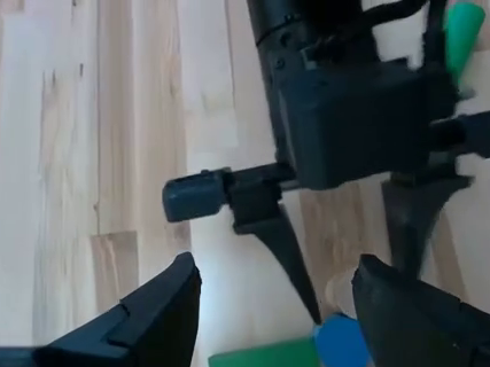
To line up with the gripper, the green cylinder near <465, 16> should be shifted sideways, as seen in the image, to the left.
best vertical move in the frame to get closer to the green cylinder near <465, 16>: up
